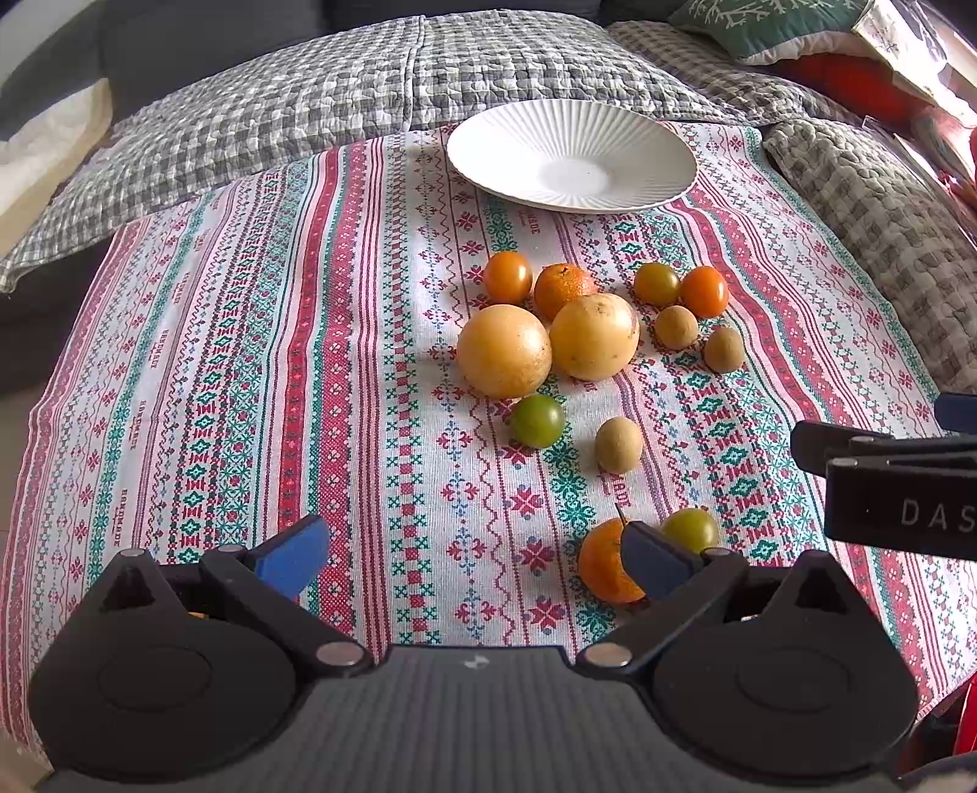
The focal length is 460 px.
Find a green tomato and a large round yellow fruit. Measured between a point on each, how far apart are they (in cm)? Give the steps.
Green tomato: pixel (537, 422), depth ≈ 22.9 cm
Large round yellow fruit: pixel (504, 345), depth ≈ 22.8 cm
Offset across the image ≈ 4.2 cm
Depth offset = 22.9 - 22.8 = 0.1 cm
Straight-line distance = √(offset across the image² + depth offset²) = √(4.2² + 0.1²) = 4.2 cm
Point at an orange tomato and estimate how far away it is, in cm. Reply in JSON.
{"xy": [703, 293], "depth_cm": 26.0}
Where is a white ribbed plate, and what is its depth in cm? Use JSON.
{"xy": [568, 155], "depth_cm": 37.6}
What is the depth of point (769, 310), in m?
0.27
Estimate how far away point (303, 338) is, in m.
0.29
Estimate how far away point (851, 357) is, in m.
0.25
